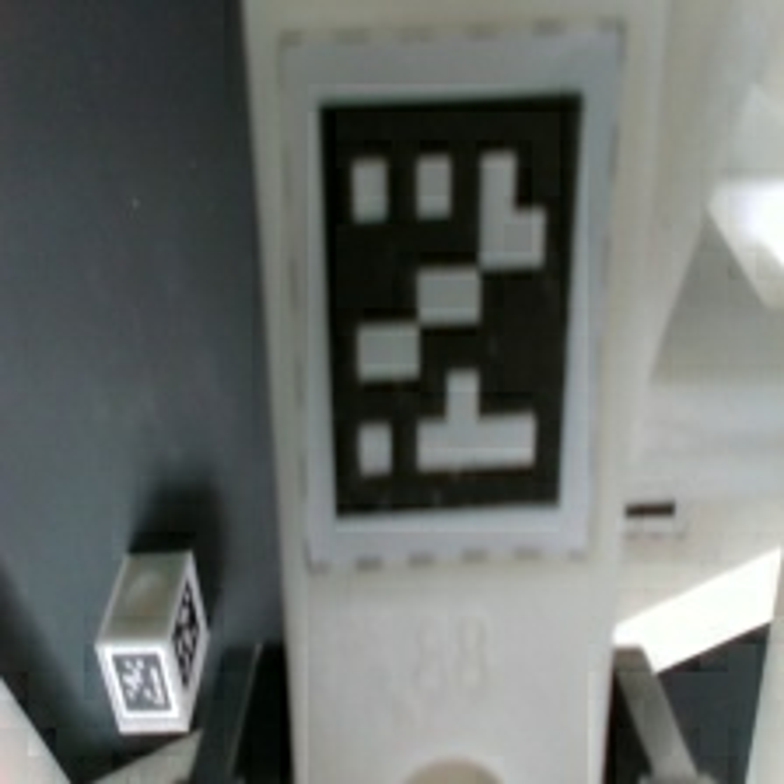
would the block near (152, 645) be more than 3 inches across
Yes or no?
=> No
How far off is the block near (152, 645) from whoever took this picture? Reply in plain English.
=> It's about 9 inches away.
